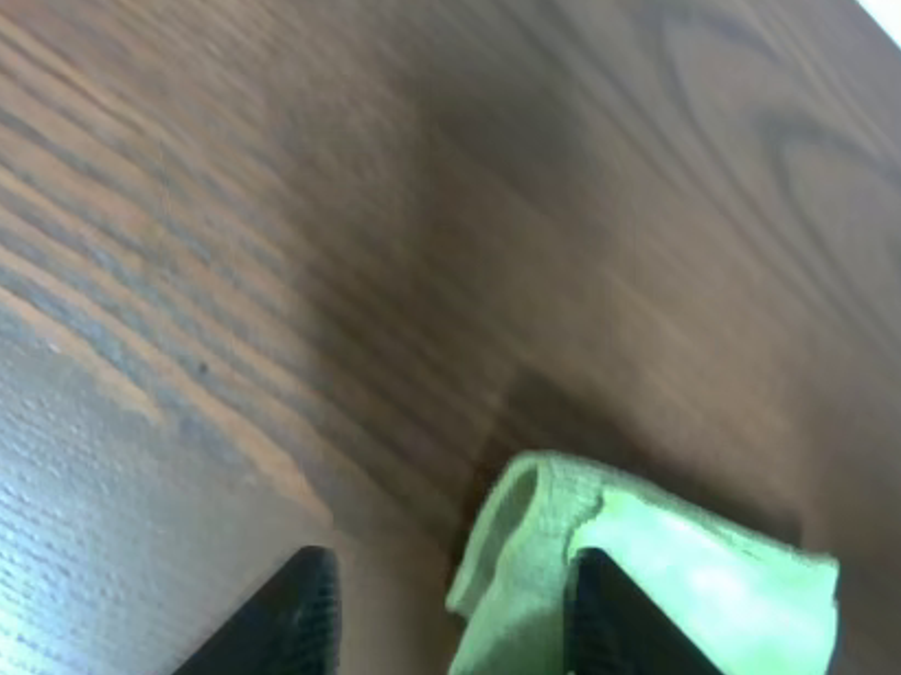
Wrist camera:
The cloth @ <742, 590> is the target. How far do I shift sideways and vertically to align?
A. right 0.107 m / down 0.123 m B. left 0.107 m / down 0.123 m C. left 0.107 m / up 0.123 m D. right 0.107 m / up 0.123 m
A.
Estimate how much forward motion is left before the fingertips come level with the cloth @ <742, 590>.
A. 0.334 m B. 0.117 m C. 0.197 m
B.
